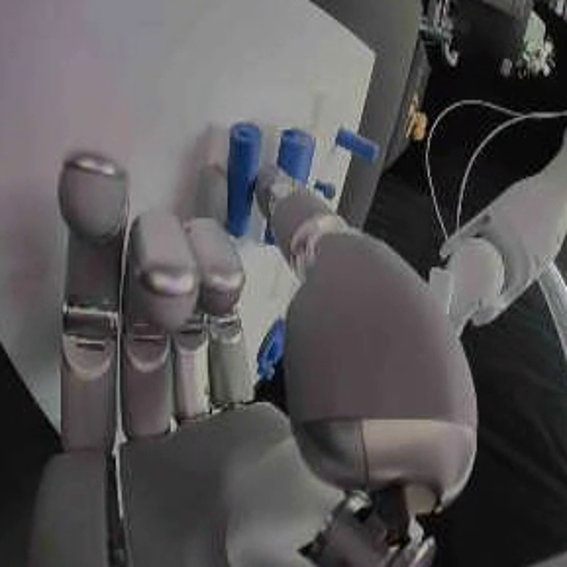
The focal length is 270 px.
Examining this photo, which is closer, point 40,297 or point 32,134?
point 32,134

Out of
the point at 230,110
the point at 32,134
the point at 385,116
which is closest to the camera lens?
the point at 32,134

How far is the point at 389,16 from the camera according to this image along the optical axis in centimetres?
26.6

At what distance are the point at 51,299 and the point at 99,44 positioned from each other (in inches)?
3.11

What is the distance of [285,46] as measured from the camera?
0.131 meters

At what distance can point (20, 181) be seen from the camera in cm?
5.3

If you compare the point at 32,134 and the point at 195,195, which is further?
the point at 195,195

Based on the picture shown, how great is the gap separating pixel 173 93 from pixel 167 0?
0.030m

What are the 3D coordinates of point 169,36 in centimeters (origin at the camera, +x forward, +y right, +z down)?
(7.5, -4.2, -7.5)

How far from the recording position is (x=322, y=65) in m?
0.174

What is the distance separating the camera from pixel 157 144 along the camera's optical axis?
0.308 feet

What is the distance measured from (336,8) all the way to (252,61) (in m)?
0.113

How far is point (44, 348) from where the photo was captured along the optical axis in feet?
0.266

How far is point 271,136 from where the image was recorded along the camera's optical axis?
0.513 ft

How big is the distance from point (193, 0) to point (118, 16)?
33 mm

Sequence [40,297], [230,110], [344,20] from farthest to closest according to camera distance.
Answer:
[344,20]
[230,110]
[40,297]

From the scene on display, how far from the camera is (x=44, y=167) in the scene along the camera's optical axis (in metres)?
0.058

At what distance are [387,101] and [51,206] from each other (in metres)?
0.507

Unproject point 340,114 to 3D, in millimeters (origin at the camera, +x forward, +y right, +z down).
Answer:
(238, 59, -132)

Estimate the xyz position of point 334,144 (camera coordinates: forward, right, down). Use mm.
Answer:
(253, 55, -113)

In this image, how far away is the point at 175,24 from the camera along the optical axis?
0.075m

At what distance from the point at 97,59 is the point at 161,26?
2.7 cm
